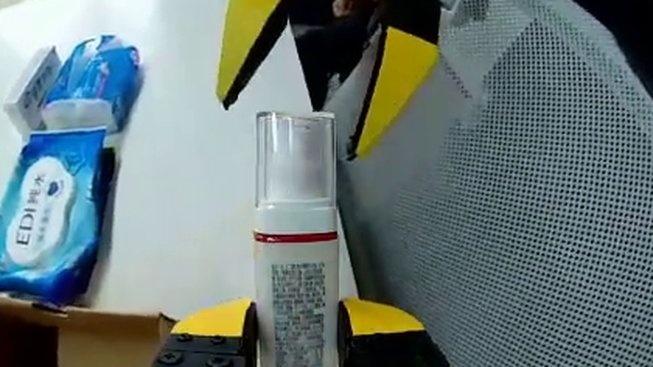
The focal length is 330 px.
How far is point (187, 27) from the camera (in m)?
0.485
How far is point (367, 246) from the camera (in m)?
0.312
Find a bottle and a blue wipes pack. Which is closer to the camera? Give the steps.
Bottle: pixel (296, 244), depth ≈ 10.1 cm
Blue wipes pack: pixel (47, 226), depth ≈ 22.2 cm
Compare the depths: 10.1 < 22.2
Answer: bottle
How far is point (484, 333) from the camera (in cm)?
18.0
